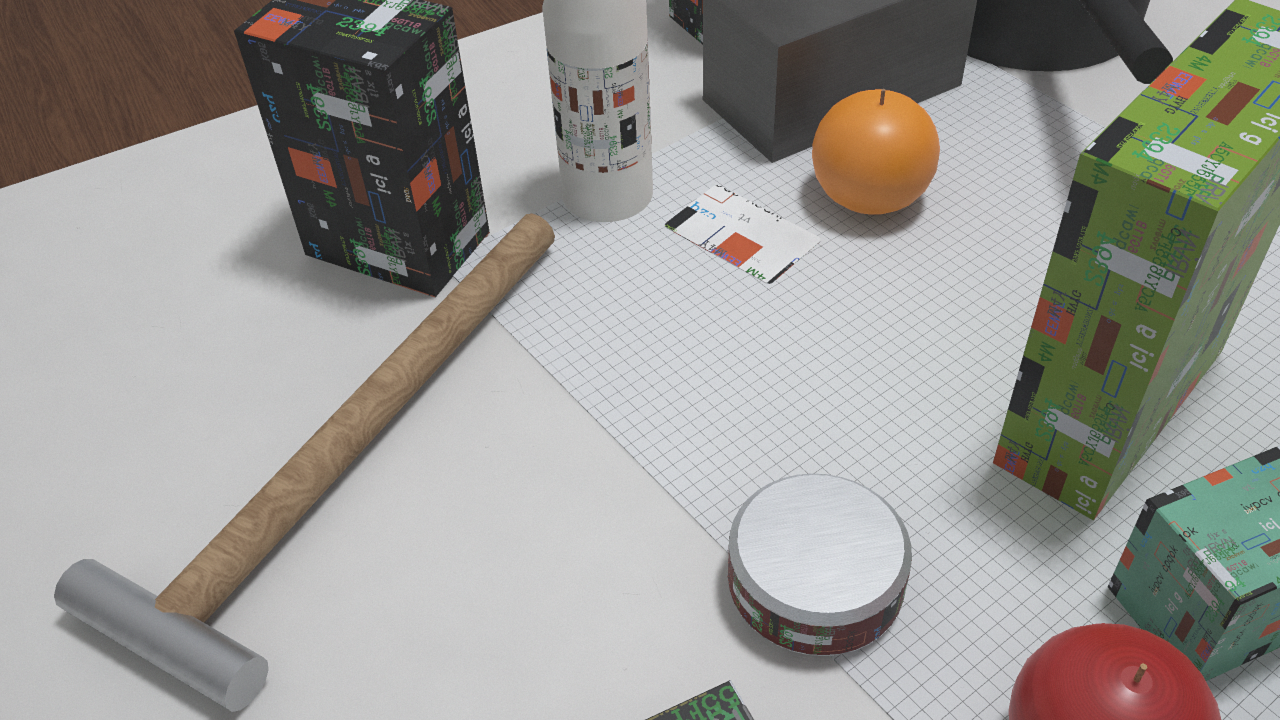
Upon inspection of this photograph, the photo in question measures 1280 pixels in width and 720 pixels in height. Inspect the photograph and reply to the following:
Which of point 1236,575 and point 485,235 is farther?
point 485,235

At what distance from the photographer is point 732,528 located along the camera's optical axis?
576 mm

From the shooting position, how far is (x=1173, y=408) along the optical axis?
63.9 centimetres

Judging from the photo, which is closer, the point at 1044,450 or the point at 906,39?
the point at 1044,450

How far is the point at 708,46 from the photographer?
2.714 ft

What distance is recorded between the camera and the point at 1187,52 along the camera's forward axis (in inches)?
21.00

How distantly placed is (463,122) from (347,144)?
7.0 cm

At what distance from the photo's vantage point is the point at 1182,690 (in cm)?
46.8

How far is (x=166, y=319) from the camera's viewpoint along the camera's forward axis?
736mm

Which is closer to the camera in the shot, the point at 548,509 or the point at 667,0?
the point at 548,509

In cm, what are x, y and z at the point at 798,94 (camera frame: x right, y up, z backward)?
(10.2, 17.2, -78.5)

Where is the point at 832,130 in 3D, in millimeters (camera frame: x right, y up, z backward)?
(117, 140, -739)

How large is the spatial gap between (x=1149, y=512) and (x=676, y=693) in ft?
0.737

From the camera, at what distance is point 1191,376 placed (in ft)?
2.077

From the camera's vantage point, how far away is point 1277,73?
520 millimetres

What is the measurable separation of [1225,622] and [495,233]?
472 mm

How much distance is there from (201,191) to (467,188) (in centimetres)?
20.9
